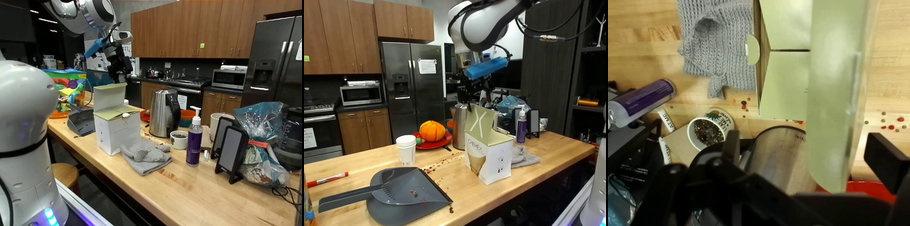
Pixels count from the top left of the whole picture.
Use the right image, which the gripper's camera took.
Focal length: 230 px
- depth to the spot at pixel (671, 171): 10.1 centimetres.
- lens-to-spot at pixel (619, 186) distance: 53.3 centimetres.
- farther object (the spot at pixel (888, 72) | the spot at pixel (785, 34)): The spot at pixel (888, 72).
- the spot at pixel (693, 40) depth: 39.7 centimetres.
- Distance (the spot at pixel (766, 173), the spot at pixel (693, 40)): 25.4 centimetres.
- camera depth of the spot at pixel (890, 125): 38.6 centimetres.
